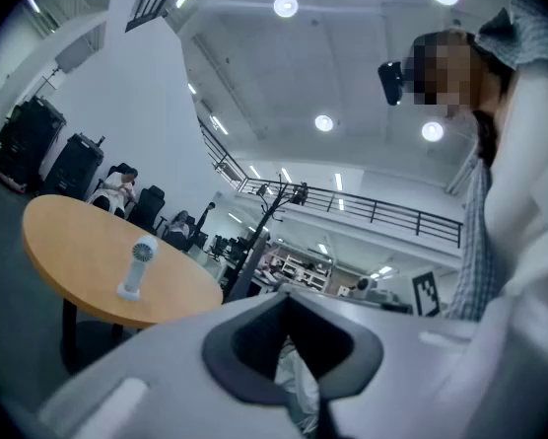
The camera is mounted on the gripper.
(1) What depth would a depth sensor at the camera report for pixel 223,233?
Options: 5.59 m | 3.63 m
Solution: 5.59 m
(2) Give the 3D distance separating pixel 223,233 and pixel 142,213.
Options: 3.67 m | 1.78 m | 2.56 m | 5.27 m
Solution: 3.67 m
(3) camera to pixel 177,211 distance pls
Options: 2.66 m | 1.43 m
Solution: 2.66 m
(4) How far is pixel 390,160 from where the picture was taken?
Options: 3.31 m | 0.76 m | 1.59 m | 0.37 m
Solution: 3.31 m
